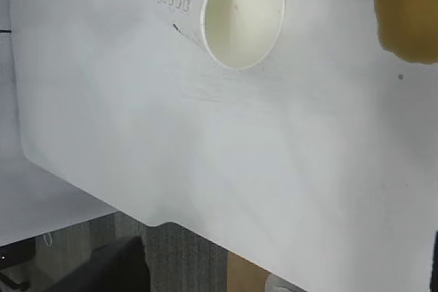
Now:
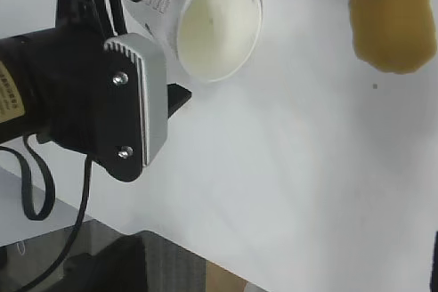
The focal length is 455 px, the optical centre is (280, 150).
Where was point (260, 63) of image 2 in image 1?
[283, 55]
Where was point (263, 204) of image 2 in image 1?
[285, 196]
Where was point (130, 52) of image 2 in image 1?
moved
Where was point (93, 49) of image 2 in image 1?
moved
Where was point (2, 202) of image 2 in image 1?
[30, 194]
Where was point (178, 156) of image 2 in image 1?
[201, 148]
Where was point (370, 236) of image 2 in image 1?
[395, 229]
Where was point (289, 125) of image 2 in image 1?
[312, 118]
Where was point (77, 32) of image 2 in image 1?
moved
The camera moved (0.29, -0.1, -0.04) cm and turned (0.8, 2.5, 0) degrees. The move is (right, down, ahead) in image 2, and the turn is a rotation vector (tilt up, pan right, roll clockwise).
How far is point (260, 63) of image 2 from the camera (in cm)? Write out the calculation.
In image 1: (283, 55)
Lens distortion: small
Corrected for the turn = (283, 55) rotated by (-0.8, -2.5, 0) degrees = (263, 62)
Disparity in x = 263 - 260 = 3 px, too small to triangulate
Depth ~ 39.9 cm
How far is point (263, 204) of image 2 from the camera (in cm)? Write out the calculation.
In image 1: (285, 196)
Lens distortion: small
Corrected for the turn = (285, 196) rotated by (-0.8, -2.5, 0) degrees = (265, 202)
Disparity in x = 265 - 263 = 2 px, too small to triangulate
Depth ~ 41.3 cm
